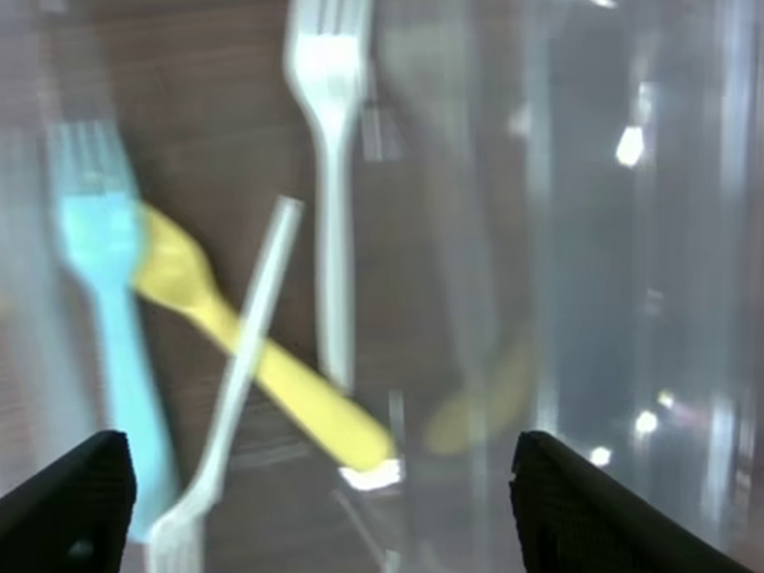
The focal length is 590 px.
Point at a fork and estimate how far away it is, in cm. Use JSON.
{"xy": [95, 191], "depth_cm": 19.0}
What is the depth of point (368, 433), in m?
0.24
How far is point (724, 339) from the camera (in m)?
0.28
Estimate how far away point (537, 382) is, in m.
0.26
